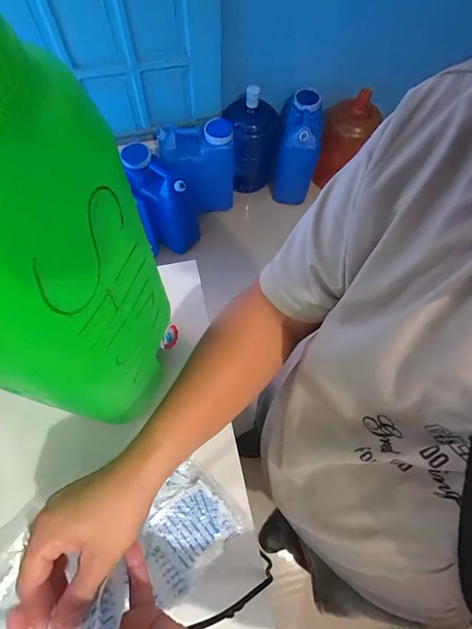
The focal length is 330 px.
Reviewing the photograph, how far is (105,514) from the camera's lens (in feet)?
0.897

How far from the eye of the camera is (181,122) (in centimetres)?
132.1

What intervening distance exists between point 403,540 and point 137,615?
0.769 feet

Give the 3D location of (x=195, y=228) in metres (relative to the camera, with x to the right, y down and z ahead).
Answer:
(-0.196, -0.412, 1.599)

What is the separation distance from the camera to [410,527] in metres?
0.260

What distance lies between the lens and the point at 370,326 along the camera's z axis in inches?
10.00

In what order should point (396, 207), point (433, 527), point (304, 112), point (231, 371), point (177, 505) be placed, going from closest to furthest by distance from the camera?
point (396, 207) < point (433, 527) < point (231, 371) < point (177, 505) < point (304, 112)

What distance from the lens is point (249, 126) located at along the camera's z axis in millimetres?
1411

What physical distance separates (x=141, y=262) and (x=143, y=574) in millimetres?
287

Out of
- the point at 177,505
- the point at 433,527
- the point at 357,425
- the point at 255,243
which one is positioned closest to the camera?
the point at 433,527

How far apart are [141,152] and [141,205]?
0.720 feet

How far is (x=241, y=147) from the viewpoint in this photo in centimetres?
144.0

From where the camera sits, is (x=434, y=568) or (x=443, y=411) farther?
(x=434, y=568)

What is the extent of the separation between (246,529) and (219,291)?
150.3 cm

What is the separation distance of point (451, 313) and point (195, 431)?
24.1 centimetres

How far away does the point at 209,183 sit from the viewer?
1460mm

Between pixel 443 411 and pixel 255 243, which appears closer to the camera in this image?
pixel 443 411

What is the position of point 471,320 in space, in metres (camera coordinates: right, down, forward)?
(0.138, 0.004, 0.194)

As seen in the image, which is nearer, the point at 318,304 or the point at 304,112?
the point at 318,304

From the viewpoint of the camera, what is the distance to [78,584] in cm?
26.6

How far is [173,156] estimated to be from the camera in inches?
51.75

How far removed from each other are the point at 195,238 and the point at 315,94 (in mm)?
803

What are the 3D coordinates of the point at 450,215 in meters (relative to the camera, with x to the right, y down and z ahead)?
(0.127, -0.059, 0.198)
